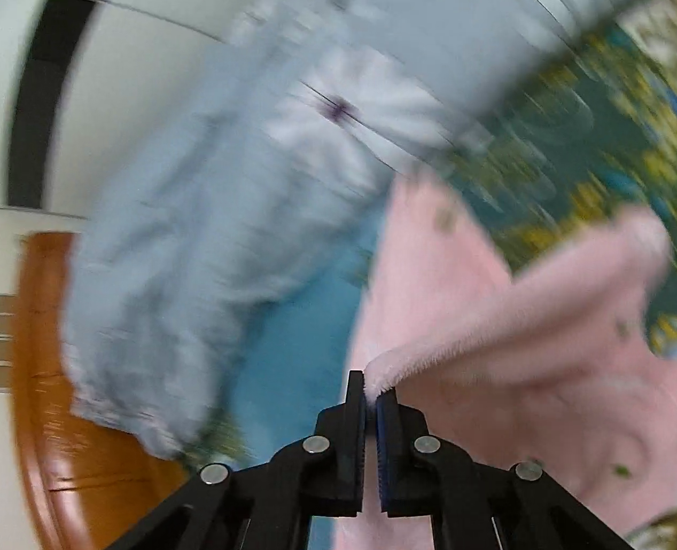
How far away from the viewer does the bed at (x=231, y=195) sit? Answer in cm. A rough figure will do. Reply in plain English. 48 centimeters from the camera.
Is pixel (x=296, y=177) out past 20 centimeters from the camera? yes
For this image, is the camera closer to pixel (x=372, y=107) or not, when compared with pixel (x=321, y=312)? yes
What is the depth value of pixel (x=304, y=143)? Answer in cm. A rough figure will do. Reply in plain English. I'd say 39 centimeters.
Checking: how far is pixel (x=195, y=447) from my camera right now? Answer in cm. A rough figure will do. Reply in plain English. Estimated at 77 centimeters.
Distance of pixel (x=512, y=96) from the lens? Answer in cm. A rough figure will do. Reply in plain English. It's about 28 centimeters away.
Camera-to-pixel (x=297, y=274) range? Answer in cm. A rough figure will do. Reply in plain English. That's 48 centimeters.
